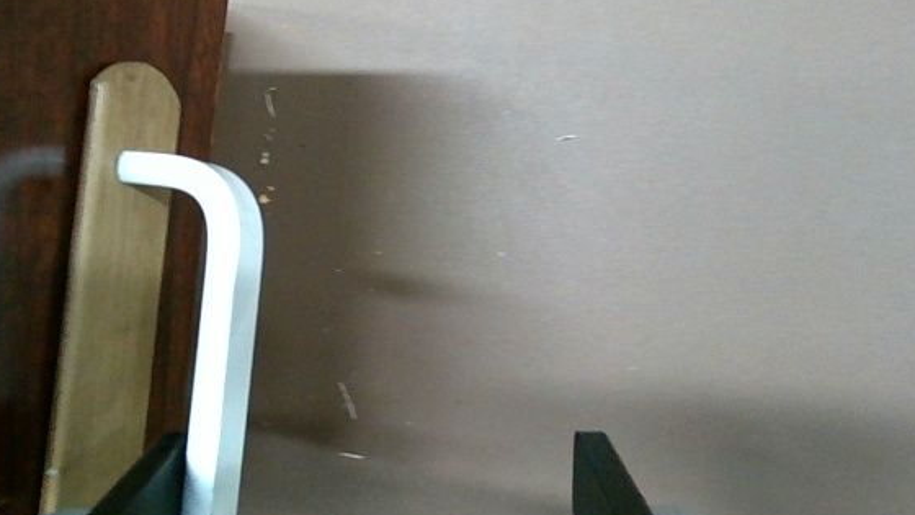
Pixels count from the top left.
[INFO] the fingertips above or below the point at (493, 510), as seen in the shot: above
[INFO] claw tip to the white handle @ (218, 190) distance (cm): 7.9
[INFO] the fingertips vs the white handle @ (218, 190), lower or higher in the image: lower
